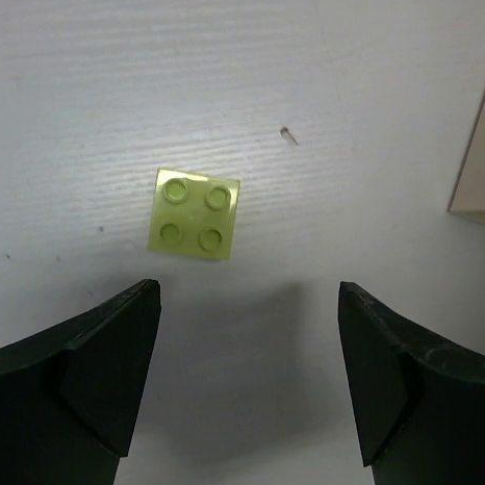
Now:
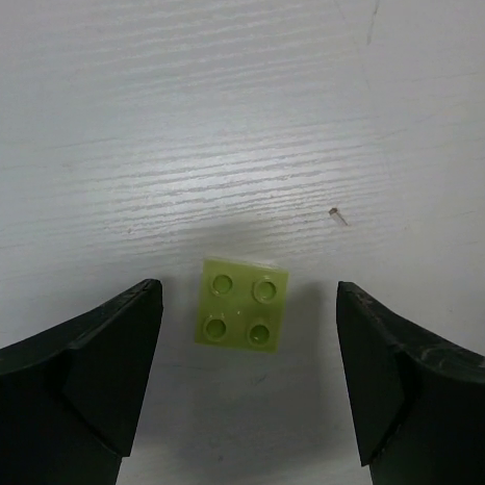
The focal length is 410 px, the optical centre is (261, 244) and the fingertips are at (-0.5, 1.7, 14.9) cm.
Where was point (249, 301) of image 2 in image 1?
[202, 208]
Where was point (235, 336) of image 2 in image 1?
[188, 240]
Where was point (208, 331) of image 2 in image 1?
[162, 236]
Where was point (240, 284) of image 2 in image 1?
[193, 192]
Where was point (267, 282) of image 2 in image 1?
[220, 188]
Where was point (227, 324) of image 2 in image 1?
[180, 228]
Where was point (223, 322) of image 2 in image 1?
[176, 226]
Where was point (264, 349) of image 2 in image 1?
[219, 258]
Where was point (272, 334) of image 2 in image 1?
[224, 239]
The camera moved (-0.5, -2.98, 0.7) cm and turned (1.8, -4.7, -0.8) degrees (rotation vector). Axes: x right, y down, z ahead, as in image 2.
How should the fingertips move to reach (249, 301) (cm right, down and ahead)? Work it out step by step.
Match in image 1: (202, 208)
Lens distortion: small
Without the rotation = (202, 208) rotated by (-1.8, 4.7, 0.8) degrees = (237, 221)
Parallax in y = 221 − 301 = -80 px
Pixels from centre = 221 − 244 = -23 px
Depth = (focal length × move down − pixels from centre × move ahead) / parallax = (410 × (-2.98) − (-23) × 0.7) / (-80) = (-1221.8 − (-16.1)) / (-80) = -1205.7 / (-80) = 15.1 cm
Right of the camera = (x − centre x) × depth / focal length = (249 − 261) × 15.1 / 410 = -0.4 cm
Down from the camera = (y − centre y) × depth / focal length = (301 − 244) × 15.1 / 410 = 2.1 cm
Offset = (right, down, depth) − fingertips = (-0.4, 2.1, 15.1) − (-0.5, 1.7, 14.9) = (0.1, 0.4, 0.2) cm
Is that point where the fingertips would close? yes
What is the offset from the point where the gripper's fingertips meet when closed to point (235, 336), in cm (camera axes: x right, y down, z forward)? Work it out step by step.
Match in image 1: (188, 240)
Lens distortion: small
Without the rotation = (188, 240) rotated by (-1.8, 4.7, 0.8) degrees = (222, 252)
Parallax in y = 252 − 336 = -84 px
Pixels from centre = 252 − 244 = 8 px
Depth = (focal length × move down − pixels from centre × move ahead) / parallax = (410 × (-2.98) − 8 × 0.7) / (-84) = (-1221.8 − 5.6) / (-84) = -1227.4 / (-84) = 14.6 cm
Right of the camera = (x − centre x) × depth / focal length = (235 − 261) × 14.6 / 410 = -0.9 cm
Down from the camera = (y − centre y) × depth / focal length = (336 − 244) × 14.6 / 410 = 3.3 cm
Offset = (right, down, depth) − fingertips = (-0.9, 3.3, 14.6) − (-0.5, 1.7, 14.9) = (-0.4, 1.6, -0.3) cm
Is that point where the fingertips would close? yes
